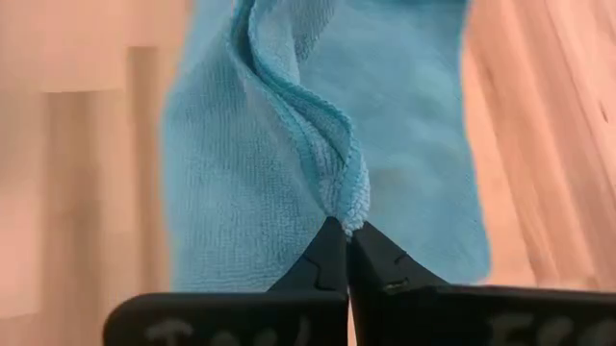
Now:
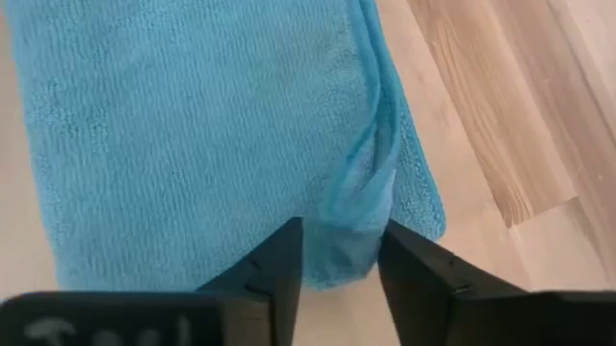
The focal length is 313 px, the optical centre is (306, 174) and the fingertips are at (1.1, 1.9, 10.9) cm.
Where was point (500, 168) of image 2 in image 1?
[536, 238]
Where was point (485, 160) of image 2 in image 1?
[526, 228]
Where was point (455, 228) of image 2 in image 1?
[498, 275]
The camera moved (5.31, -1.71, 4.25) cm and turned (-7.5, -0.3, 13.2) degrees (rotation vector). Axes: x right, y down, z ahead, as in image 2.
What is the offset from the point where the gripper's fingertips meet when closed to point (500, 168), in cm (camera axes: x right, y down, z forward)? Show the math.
Same point in image 1: (536, 238)
Lens distortion: small
Without the rotation = (536, 238) rotated by (7.5, 0.3, -13.2) degrees = (541, 143)
Parallax in x = 541 - 500 = 41 px
Pixels from centre = 541 - 306 = 235 px
Depth = (focal length · move right - pixels from centre · move ahead) / parallax = (313 · 5.31 - 235 · 4.25) / 41 = (1662.03 - 998.75) / 41 = 663.28 / 41 = 16.2 cm
Right of the camera = (x - centre x) · depth / focal length = (500 - 306) · 16.2 / 313 = 10.0 cm
Down from the camera = (y - centre y) · depth / focal length = (168 - 174) · 16.2 / 313 = -0.3 cm
From the fingertips = (right, down, depth) - fingertips = (10.0, -0.3, 16.2) - (1.1, 1.9, 10.9) = (8.9, -2.2, 5.3) cm
Between the fingers? no
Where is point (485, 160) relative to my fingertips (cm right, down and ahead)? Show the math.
Same point in image 1: (526, 228)
Lens distortion: small
Without the rotation = (526, 228) rotated by (7.5, 0.3, -13.2) degrees = (530, 135)
Parallax in x = 530 - 485 = 45 px
Pixels from centre = 530 - 306 = 224 px
Depth = (focal length · move right - pixels from centre · move ahead) / parallax = (313 · 5.31 - 224 · 4.25) / 45 = (1662.03 - 952) / 45 = 710.03 / 45 = 15.8 cm
Right of the camera = (x - centre x) · depth / focal length = (485 - 306) · 15.8 / 313 = 9.0 cm
Down from the camera = (y - centre y) · depth / focal length = (160 - 174) · 15.8 / 313 = -0.7 cm
From the fingertips = (right, down, depth) - fingertips = (9.0, -0.7, 15.8) - (1.1, 1.9, 10.9) = (7.9, -2.6, 4.9) cm
Between the fingers? no
